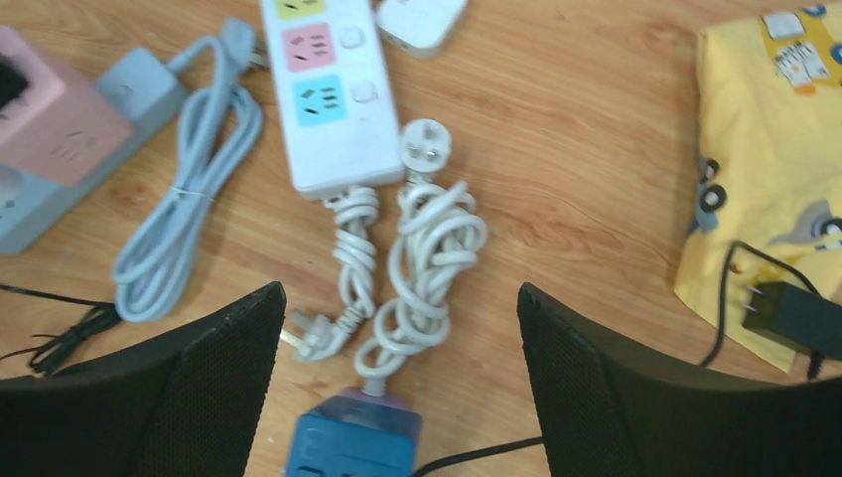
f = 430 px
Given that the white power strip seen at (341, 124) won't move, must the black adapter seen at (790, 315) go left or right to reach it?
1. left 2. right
1.
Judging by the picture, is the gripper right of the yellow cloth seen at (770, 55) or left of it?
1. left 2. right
1.
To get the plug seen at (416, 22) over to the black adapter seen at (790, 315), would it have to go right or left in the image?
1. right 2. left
1.
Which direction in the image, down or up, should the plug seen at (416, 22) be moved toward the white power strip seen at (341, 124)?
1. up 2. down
2.
